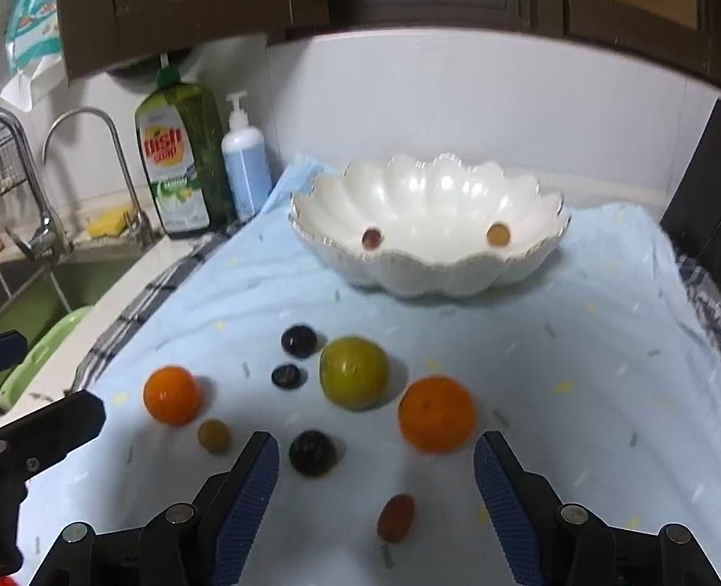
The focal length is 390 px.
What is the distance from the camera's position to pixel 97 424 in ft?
0.36

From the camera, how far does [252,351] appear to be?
12.01 inches

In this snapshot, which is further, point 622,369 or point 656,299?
point 656,299

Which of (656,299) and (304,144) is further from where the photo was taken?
(304,144)

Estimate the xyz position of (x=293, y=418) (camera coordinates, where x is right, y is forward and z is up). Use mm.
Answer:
(-46, 247, -84)

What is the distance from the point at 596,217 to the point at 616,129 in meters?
0.14

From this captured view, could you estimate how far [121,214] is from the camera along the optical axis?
0.61m

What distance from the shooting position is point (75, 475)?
0.20 meters

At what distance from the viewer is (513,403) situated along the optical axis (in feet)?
0.78

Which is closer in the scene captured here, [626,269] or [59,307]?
[626,269]

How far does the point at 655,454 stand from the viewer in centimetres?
18.2

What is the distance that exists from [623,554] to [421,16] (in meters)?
0.67

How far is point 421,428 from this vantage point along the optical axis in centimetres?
20.5

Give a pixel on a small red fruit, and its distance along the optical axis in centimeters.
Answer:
(396,517), 17.6 centimeters

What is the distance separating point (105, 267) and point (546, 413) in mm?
679

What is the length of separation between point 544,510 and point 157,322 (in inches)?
14.56

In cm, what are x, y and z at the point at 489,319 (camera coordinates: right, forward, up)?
(10.8, 31.2, -2.1)

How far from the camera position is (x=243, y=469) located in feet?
0.30
